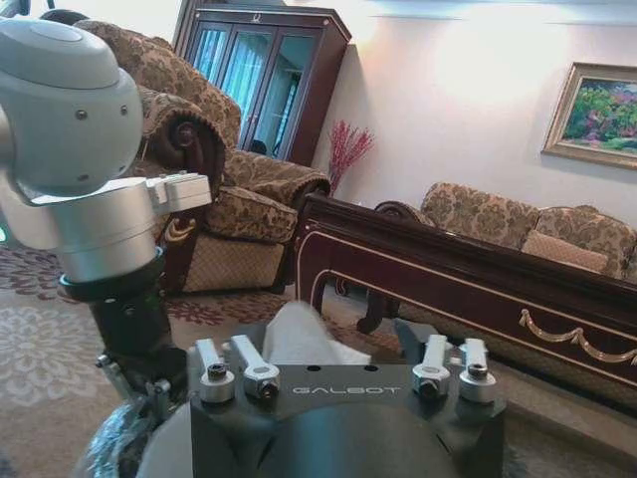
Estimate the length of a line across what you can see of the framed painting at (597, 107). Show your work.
Actual span: about 66.5 cm
Opposite edges: (589, 161), (605, 65)
Span in pixels = sqrt((605 - 589)^2 + (161 - 65)^2) = 97 px
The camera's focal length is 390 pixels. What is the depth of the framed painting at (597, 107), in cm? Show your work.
Distance = focal length * actual span / span in pixels = 390 * 66.5 / 97 = 267.4 cm
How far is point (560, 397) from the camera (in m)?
1.708
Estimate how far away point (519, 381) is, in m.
1.759
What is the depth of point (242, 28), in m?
3.590
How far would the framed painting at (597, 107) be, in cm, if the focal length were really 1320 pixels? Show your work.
Distance = focal length * actual span / span in pixels = 1320 * 66.5 / 97 = 904.9 cm
